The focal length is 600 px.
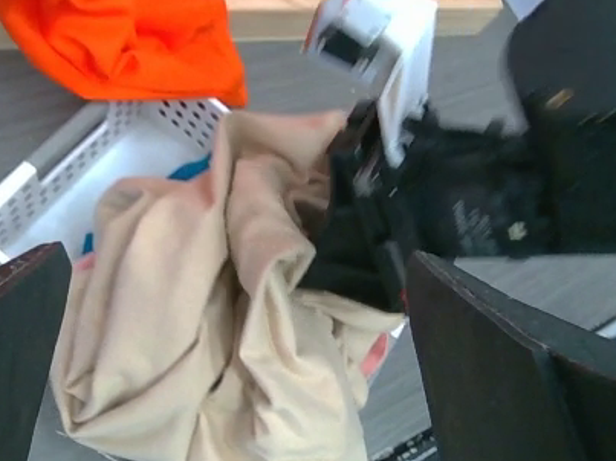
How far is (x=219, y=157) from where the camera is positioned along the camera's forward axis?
35.2cm

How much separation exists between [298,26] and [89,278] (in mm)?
390

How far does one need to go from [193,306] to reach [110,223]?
8.6cm

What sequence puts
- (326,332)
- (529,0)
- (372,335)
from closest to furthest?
(326,332)
(372,335)
(529,0)

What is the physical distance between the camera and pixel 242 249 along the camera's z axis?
0.318m

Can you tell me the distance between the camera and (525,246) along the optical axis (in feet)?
0.868

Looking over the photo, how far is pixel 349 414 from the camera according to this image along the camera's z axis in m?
0.340

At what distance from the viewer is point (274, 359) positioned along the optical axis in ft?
1.035

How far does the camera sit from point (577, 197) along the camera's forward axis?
0.223 m

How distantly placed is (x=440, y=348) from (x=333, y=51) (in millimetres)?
154

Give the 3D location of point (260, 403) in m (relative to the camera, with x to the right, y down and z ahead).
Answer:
(-0.026, 0.092, 0.322)

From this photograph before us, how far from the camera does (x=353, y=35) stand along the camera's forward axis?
0.236m

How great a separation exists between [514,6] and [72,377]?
78.8cm

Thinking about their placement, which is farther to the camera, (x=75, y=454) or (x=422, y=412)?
(x=422, y=412)

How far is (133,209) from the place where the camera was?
0.348 m

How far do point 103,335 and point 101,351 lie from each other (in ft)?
0.038

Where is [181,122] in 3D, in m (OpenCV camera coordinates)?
(-0.114, -0.097, 0.525)

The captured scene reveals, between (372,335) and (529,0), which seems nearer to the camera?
(372,335)

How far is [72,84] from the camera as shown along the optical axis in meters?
0.413

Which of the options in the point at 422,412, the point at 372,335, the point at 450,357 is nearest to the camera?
the point at 450,357

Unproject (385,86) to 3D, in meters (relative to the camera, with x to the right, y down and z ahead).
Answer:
(0.032, -0.060, 0.249)

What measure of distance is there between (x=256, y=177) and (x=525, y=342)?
25.7cm

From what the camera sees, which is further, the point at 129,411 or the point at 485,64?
the point at 485,64
